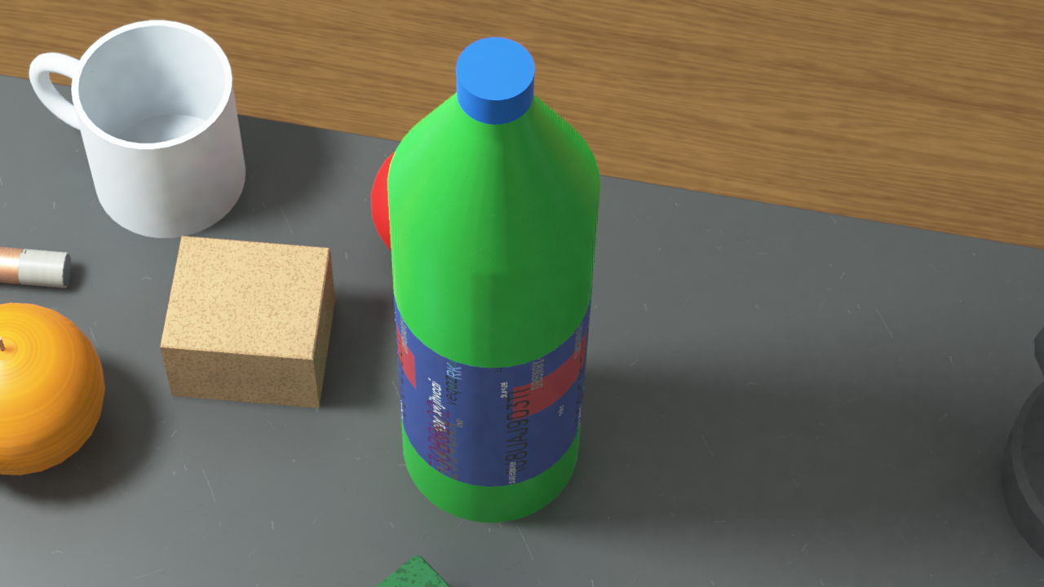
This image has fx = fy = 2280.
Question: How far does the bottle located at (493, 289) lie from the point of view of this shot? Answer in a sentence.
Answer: In this image, the depth of the bottle located at (493, 289) is roughly 93 centimetres.

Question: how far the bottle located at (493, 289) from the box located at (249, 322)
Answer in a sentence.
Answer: The distance separating the bottle located at (493, 289) and the box located at (249, 322) is roughly 22 centimetres.

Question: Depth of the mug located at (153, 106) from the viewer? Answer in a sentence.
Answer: The camera sees the mug located at (153, 106) at a depth of 123 centimetres.

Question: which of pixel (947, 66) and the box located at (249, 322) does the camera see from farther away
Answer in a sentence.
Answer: Of pixel (947, 66) and the box located at (249, 322), the camera is farther from pixel (947, 66).

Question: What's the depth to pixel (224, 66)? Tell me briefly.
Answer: Measured from the camera, pixel (224, 66) is 116 centimetres away.

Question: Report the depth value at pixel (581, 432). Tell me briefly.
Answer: The camera is separated from pixel (581, 432) by 114 centimetres.

